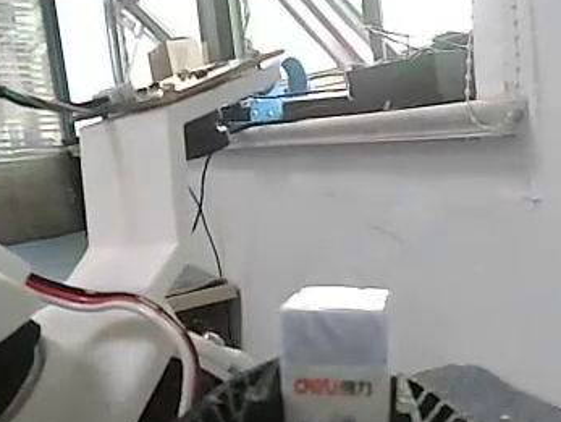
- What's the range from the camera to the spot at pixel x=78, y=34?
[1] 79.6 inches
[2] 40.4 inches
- 1
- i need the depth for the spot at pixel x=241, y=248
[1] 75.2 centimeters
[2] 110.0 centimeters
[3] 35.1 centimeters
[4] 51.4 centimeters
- 2
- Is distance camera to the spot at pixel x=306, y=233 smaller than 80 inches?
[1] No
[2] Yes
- 2
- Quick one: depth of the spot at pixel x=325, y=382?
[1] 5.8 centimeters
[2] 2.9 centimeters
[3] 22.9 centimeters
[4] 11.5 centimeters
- 4
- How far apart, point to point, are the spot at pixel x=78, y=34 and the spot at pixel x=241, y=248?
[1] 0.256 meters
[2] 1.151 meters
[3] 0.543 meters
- 2
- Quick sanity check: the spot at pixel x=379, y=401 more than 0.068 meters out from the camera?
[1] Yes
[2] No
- 1
